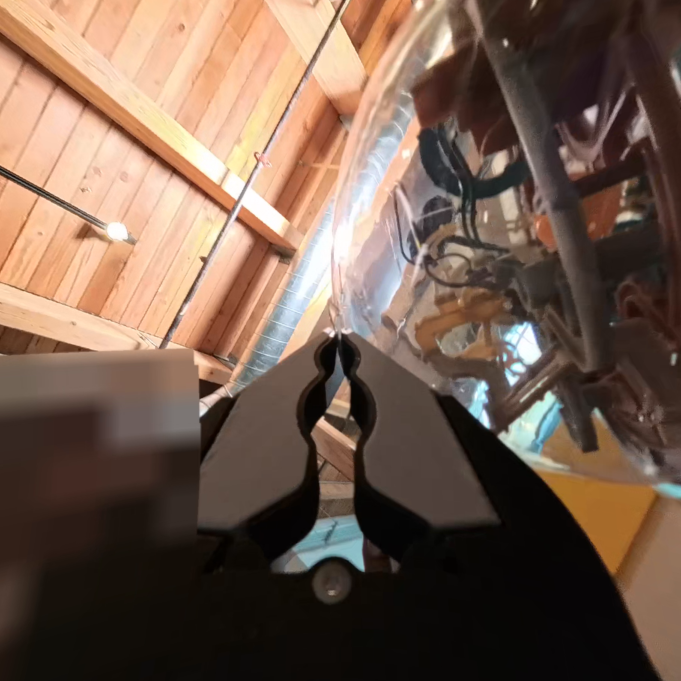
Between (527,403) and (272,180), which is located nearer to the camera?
(527,403)

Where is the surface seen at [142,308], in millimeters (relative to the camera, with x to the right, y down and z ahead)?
(-1431, -216, 2527)

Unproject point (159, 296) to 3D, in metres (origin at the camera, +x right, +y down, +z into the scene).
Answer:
(-1.339, -0.308, 2.581)

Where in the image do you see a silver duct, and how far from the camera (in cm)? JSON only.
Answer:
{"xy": [301, 284], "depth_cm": 246.8}

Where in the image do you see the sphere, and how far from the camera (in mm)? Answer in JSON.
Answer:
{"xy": [555, 221], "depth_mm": 84}

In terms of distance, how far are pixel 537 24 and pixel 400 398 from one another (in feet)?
0.30

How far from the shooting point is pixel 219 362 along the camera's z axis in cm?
284.1

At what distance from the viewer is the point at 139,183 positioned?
2.30 metres

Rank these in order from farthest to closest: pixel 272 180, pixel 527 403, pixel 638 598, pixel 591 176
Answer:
pixel 272 180
pixel 638 598
pixel 527 403
pixel 591 176

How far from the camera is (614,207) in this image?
77 mm

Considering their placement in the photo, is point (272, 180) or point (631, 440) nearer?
point (631, 440)

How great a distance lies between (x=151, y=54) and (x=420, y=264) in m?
2.82

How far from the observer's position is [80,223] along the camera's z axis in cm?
214.9

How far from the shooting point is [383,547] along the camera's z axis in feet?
0.23

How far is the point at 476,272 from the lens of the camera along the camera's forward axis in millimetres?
109

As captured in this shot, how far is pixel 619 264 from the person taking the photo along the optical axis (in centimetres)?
7.8

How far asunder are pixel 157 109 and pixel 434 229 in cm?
236.5

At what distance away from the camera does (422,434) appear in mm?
83

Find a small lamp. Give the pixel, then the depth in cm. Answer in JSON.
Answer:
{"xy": [115, 231], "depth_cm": 213.9}

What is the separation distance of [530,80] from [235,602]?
0.392 feet
